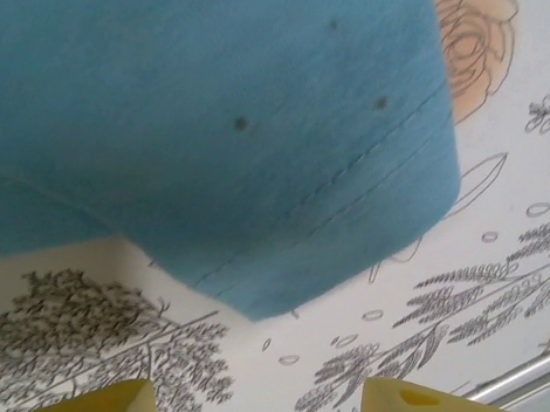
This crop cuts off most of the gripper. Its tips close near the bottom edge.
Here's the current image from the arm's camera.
How would you describe where the blue cloth at (235, 110) is, relative to the fingers, on all three gripper axes (cm)? 0.4 centimetres to the left, 5.7 centimetres up and 0.8 centimetres forward, relative to the hand.
